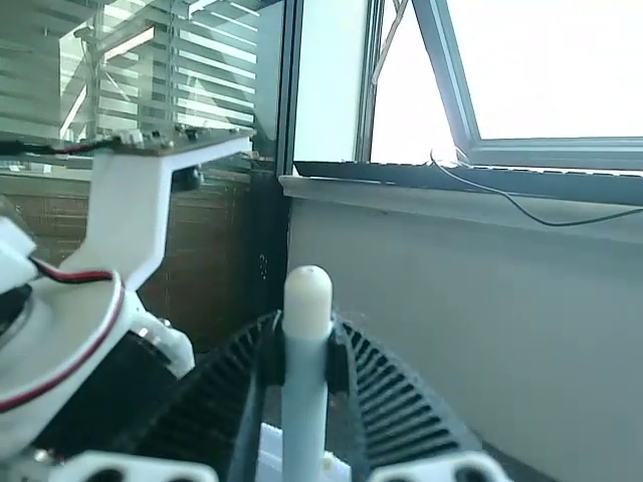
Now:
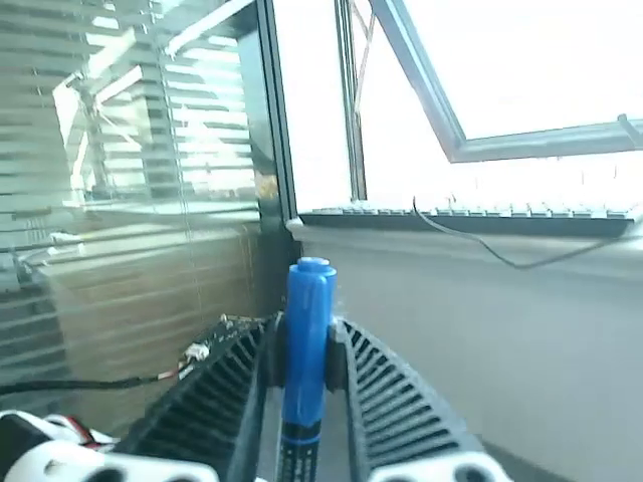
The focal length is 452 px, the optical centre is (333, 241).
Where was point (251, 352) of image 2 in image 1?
on the gripper
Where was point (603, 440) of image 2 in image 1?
[606, 446]
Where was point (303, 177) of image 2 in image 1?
[306, 136]
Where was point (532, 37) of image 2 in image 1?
[570, 33]
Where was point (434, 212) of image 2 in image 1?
[452, 165]
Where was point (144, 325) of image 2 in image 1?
hidden
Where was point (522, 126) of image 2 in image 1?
[542, 130]
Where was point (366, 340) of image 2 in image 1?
on the gripper
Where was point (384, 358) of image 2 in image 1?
on the gripper
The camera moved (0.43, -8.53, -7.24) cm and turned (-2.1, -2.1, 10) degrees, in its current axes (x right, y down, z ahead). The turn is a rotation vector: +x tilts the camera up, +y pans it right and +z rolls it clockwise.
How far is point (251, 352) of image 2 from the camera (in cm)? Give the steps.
Match in image 1: it moves with the camera, so can't triangulate
Estimated depth ≈ 11.2 cm
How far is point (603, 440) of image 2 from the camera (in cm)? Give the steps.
Match in image 1: (606, 446)
Lens distortion: small
With the camera's turn undone = (606, 446) rotated by (2.1, 2.1, -10) degrees = (656, 379)
Parallax in y = 379 - 440 = -61 px
Pixels from centre = 379 - 241 = 138 px
Depth = (focal length · move down - pixels from centre · move ahead) / parallax = (452 · (-8.53) - 138 · (-7.24)) / (-61) = (-3855.56 - (-999.12)) / (-61) = -2856.44 / (-61) = 46.8 cm
